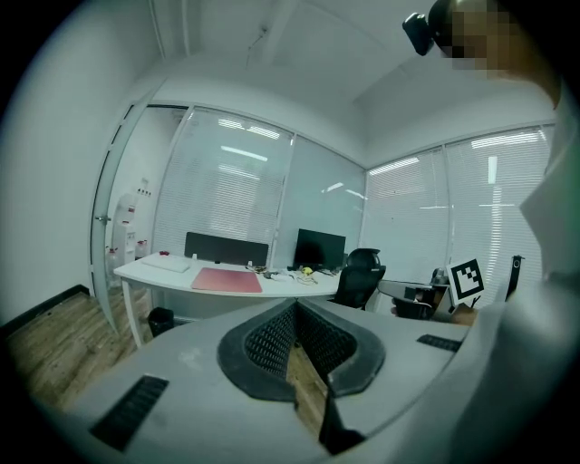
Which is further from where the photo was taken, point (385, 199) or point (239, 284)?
point (385, 199)

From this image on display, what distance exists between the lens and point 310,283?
1.115 metres

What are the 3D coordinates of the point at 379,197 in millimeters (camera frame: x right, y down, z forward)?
(1198, -477, 1664)

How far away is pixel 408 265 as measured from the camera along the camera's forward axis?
3.918ft

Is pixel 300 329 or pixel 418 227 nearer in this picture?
pixel 300 329

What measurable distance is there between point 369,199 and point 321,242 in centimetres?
107.0

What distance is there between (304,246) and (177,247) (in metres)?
1.246

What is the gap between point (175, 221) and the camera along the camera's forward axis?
104.1 cm

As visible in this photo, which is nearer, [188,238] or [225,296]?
[225,296]

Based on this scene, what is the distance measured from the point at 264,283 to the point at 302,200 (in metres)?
0.975

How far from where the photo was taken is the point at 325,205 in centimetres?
163.9

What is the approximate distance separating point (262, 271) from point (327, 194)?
118.0 cm

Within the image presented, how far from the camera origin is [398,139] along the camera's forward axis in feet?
4.520

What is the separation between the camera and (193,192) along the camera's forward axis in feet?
3.591

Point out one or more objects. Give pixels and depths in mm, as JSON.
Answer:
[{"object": "mat", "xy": [227, 280], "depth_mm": 857}]

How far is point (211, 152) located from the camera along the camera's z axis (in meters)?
1.128

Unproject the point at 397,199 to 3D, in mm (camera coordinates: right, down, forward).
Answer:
(1290, -392, 1410)

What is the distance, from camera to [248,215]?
1.309 m
